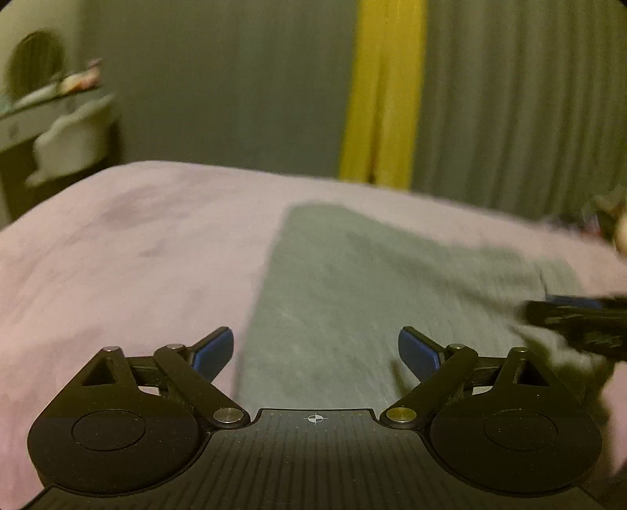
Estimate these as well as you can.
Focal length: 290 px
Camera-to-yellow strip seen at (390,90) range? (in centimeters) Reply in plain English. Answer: The z-distance from the camera to the yellow strip seen at (390,90) is 96.6cm.
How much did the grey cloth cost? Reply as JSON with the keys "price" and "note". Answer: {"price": null, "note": "The photo doesn't show what the cloth cost, so I can't tell."}
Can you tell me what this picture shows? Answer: A black gripper is held over a bed with a pink cover and a grey cloth laid on it, with curtains and a vanity table with a chair blurred in the background.
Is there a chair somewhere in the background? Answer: Yes, a white one.
